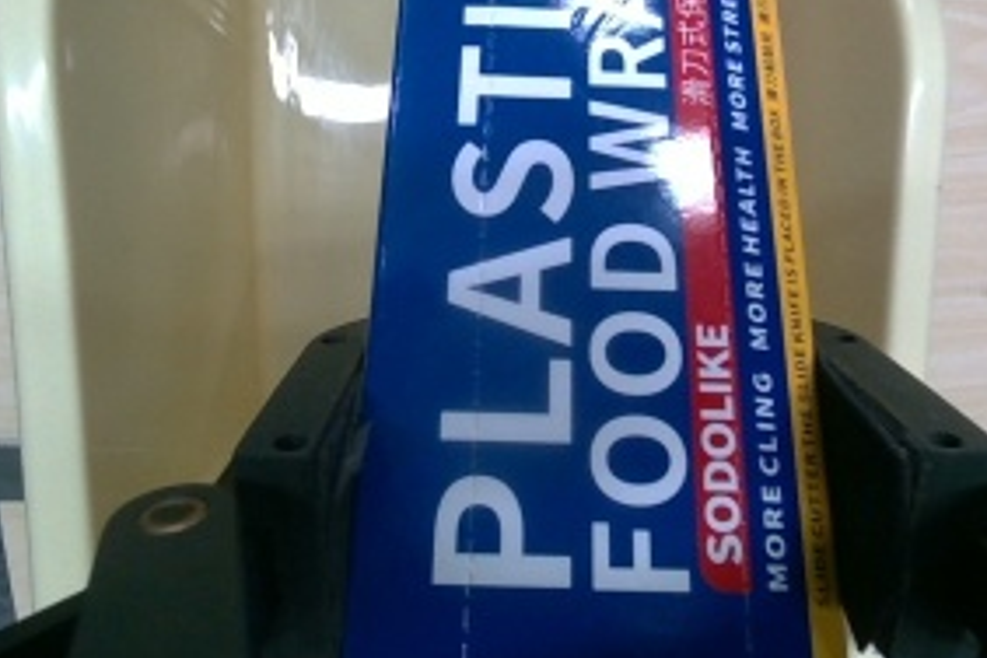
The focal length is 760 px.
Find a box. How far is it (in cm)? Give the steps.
Pixel: (586, 327)
Edges: (369, 325), (810, 325)
Apparent size = 810 - 369 = 441 px
Real size: about 5.3 cm
Depth = focal length * real size / apparent size = 760 * 5.3 / 441 = 9.1 cm
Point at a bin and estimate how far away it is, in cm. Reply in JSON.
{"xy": [113, 222], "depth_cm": 14.5}
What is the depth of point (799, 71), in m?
0.182
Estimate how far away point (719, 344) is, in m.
0.090
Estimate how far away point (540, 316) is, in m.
0.091
